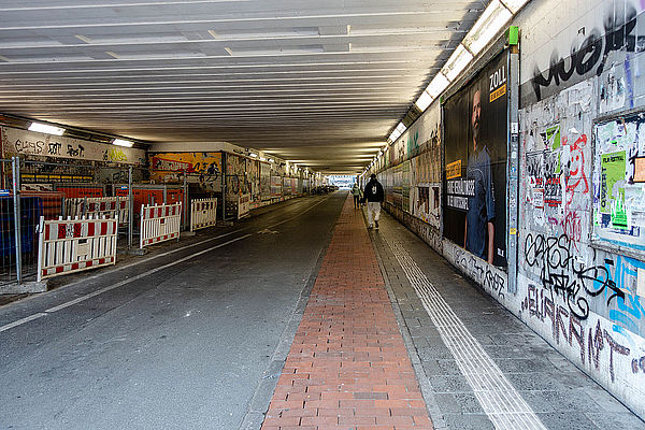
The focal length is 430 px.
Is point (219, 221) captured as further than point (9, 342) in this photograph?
Yes

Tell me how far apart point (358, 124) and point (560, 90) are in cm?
1291

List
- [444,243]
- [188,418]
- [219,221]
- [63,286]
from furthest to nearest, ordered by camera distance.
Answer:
[219,221] → [444,243] → [63,286] → [188,418]

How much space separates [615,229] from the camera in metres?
3.14

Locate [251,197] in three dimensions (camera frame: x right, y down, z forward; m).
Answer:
(-4.47, -1.11, 27.09)

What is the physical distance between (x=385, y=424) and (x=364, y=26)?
583cm

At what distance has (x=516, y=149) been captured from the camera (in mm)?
5047

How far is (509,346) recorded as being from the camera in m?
4.30

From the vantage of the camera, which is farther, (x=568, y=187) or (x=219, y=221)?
(x=219, y=221)

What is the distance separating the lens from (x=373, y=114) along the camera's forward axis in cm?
1448

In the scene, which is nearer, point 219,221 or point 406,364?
point 406,364

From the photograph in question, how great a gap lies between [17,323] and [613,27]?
6.70 m

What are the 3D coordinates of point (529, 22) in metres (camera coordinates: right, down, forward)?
(2.33, -2.17, 4.89)

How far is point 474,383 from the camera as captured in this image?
3521mm

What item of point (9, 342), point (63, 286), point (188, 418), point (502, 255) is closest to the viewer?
point (188, 418)

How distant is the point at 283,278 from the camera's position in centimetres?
758

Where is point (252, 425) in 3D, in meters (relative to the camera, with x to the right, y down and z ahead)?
(-0.47, 1.42, 2.92)

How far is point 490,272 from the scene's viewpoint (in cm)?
614

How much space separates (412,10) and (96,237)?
22.4 feet

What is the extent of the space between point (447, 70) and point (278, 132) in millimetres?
11310

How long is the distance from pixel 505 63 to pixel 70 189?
491 inches

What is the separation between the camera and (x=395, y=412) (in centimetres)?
303

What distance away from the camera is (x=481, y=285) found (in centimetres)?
659
